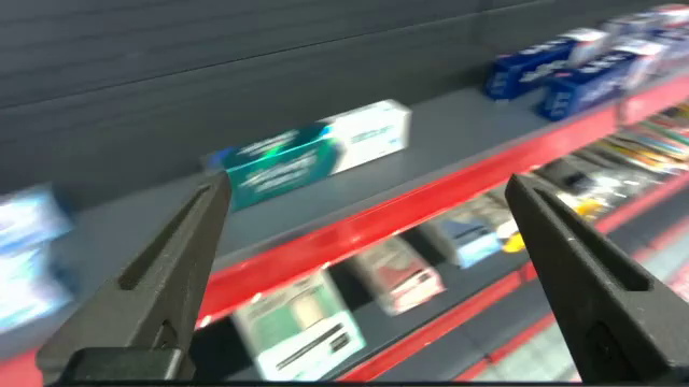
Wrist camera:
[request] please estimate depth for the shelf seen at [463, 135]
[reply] Approximately 0.440 meters.
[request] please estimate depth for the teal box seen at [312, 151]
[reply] Approximately 0.366 meters.
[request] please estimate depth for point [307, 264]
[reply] Approximately 0.336 meters.
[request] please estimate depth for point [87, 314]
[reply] Approximately 0.074 meters.
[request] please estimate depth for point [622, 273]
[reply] Approximately 0.088 meters.
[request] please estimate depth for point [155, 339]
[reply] Approximately 0.078 meters.
